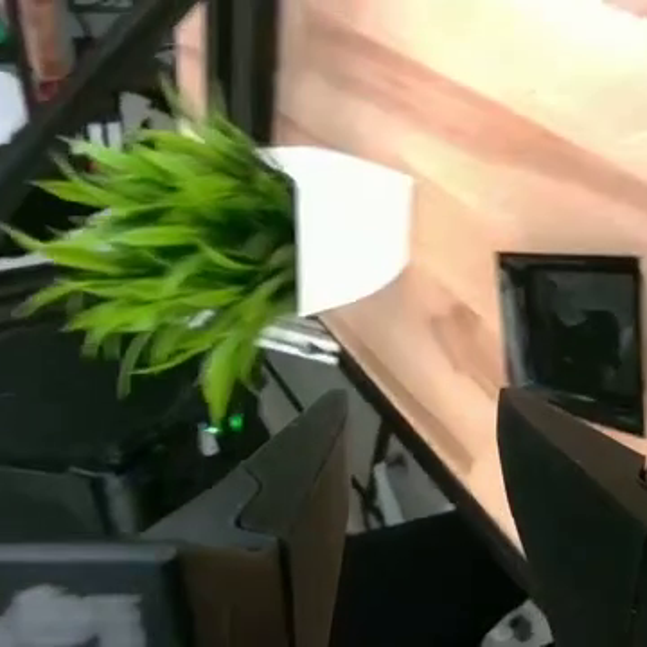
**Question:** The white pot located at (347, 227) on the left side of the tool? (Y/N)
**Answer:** Y.

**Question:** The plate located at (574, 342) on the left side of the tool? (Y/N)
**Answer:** N.

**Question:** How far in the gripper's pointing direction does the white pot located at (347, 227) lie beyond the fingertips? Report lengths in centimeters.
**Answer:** Roughly 16.8 cm ahead of the tips.

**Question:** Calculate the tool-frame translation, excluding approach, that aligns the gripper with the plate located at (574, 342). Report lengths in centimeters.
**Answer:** Shift 6.0 cm right and 2.8 cm down.

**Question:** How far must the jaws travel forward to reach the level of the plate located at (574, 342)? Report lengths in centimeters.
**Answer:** Still 10.3 cm.

